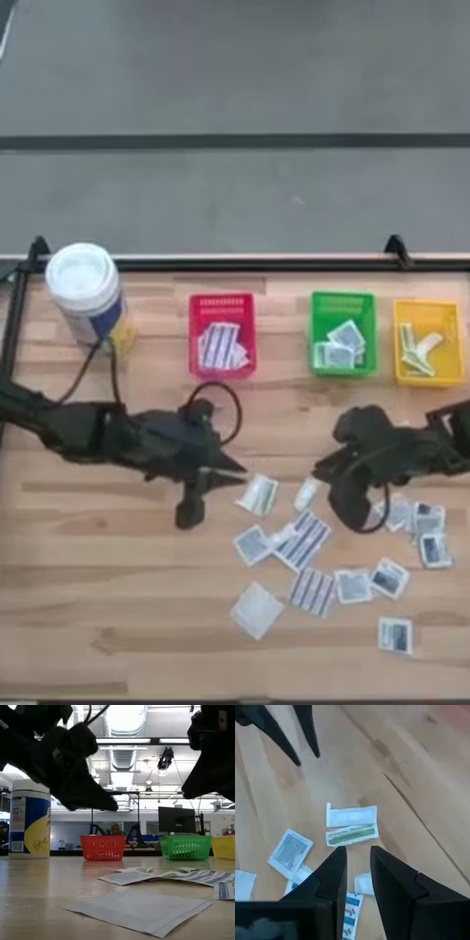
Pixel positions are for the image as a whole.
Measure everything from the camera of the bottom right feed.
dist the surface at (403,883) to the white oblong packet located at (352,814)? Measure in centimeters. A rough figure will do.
18 centimeters
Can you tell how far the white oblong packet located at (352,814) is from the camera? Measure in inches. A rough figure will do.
10 inches
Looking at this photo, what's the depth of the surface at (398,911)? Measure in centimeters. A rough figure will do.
8 centimeters
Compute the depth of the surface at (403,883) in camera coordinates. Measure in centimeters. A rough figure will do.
7 centimeters
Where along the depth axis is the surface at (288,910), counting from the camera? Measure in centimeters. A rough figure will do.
3 centimeters
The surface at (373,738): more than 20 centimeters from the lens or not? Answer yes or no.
Yes
